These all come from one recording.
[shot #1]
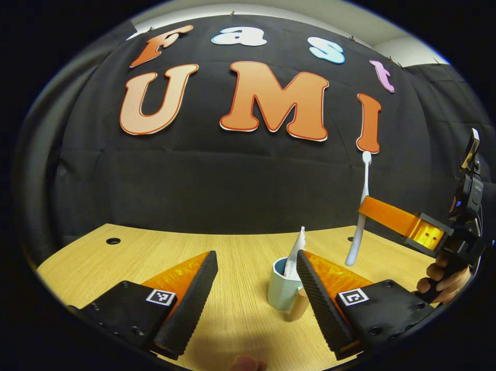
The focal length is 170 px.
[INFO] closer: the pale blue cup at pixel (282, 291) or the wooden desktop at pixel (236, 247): The pale blue cup
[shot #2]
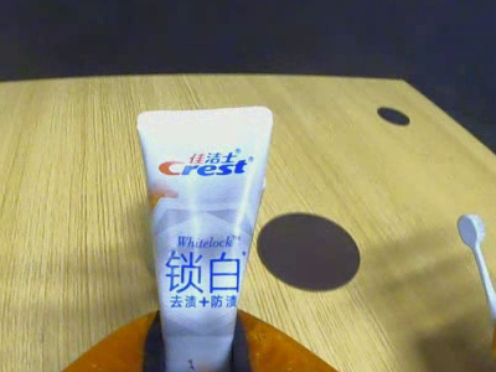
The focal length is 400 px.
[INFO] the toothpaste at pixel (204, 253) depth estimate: 12 centimetres
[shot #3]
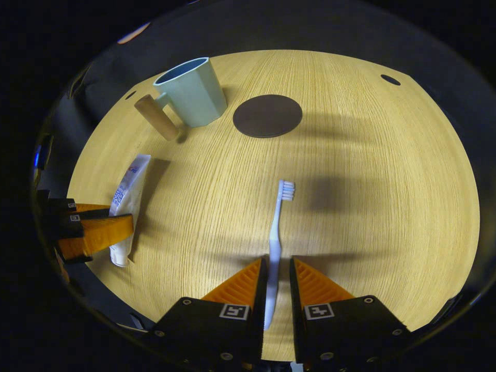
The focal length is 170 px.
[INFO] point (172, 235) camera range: 16 centimetres
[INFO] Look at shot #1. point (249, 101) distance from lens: 51 centimetres
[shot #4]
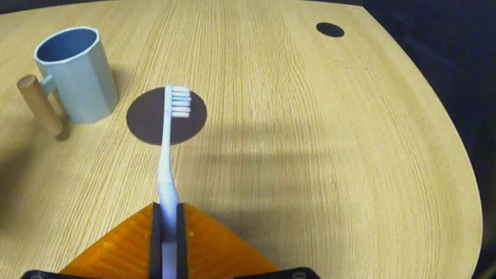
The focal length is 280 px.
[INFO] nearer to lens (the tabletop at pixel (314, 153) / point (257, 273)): Point (257, 273)
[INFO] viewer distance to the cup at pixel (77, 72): 20 centimetres
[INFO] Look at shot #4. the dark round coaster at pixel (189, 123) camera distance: 27 centimetres
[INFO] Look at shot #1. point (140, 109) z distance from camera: 47 centimetres
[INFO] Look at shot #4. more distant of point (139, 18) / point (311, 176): Point (139, 18)
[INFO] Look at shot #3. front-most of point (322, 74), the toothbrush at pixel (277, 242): The toothbrush at pixel (277, 242)
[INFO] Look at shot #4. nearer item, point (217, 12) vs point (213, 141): Point (213, 141)
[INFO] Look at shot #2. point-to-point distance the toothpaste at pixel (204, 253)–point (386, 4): 65 centimetres
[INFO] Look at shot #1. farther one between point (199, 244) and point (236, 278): Point (199, 244)
